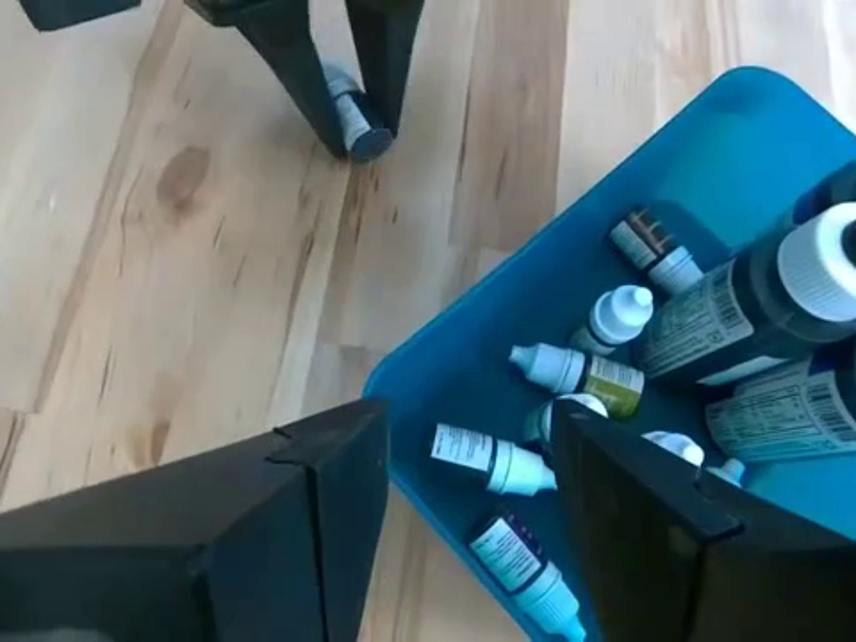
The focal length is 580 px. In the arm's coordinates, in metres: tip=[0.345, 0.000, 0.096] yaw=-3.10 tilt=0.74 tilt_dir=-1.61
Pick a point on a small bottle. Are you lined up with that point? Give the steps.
Small bottle: pixel (560, 368)
Where the gripper would land if lowered straight down: (432, 480)
Error right in the picture ≈ 0.043 m
Error up in the picture ≈ 0.036 m
Picture right, in the arm's axes = (cos(yaw), sin(yaw)) = (cos(-3.10), sin(-3.10)) = (-0.999, -0.042)
Picture up, in the arm's axes = (-sin(yaw), cos(yaw)) = (0.042, -0.999)
Move = error right * picture right + error up * picture up = 0.043 * (-0.999, -0.042) + 0.036 * (0.042, -0.999) = (-0.041, -0.038) m
New position = tip + move = (0.345, 0.000) + (-0.041, -0.038) = (0.304, -0.038) m
Distance to move = sqrt((-0.041)^2 + (-0.038)^2) = 0.056 m
Lined up (within 0.02 m)? 0.056 >= 0.02, so no
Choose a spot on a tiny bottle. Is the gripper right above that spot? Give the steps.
Tiny bottle: pixel (623, 305)
Where the gripper would land if lowered straight down: (432, 480)
Error right in the picture ≈ 0.058 m
Error up in the picture ≈ 0.051 m
Picture right, in the arm's axes = (cos(yaw), sin(yaw)) = (cos(-3.10), sin(-3.10)) = (-0.999, -0.042)
Picture up, in the arm's axes = (-sin(yaw), cos(yaw)) = (0.042, -0.999)
Move = error right * picture right + error up * picture up = 0.058 * (-0.999, -0.042) + 0.051 * (0.042, -0.999) = (-0.056, -0.053) m
New position = tip + move = (0.345, 0.000) + (-0.056, -0.053) = (0.289, -0.053) m
Distance to move = sqrt((-0.056)^2 + (-0.053)^2) = 0.077 m
Lined up (within 0.02 m)? 0.077 >= 0.02, so no
